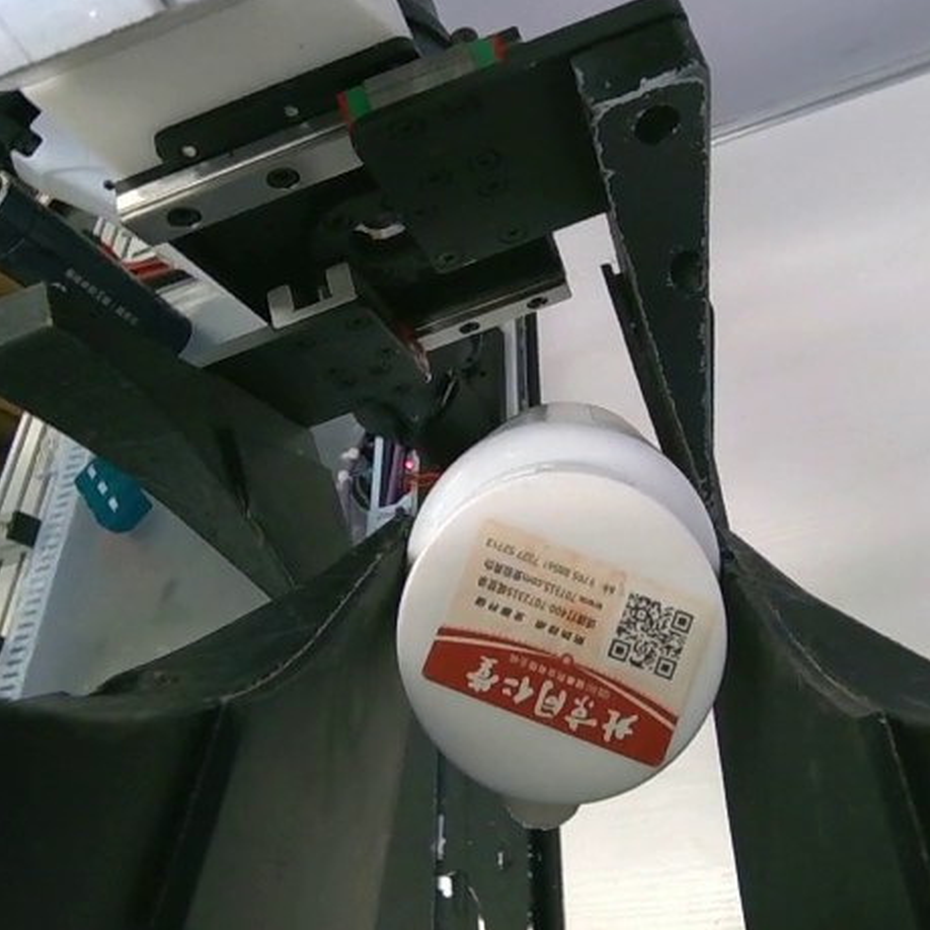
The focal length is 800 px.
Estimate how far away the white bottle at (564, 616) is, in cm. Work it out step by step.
True size: about 5.2 cm
Opposite edges: (456, 464), (667, 762)
Apparent size = sqrt((667 - 456)^2 + (762 - 464)^2) = 365 px
Distance from the camera = focal length * true size / apparent size = 800 * 5.2 / 365 = 11.4 cm
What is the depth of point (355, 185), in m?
0.165
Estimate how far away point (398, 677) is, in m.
0.118
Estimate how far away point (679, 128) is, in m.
0.135
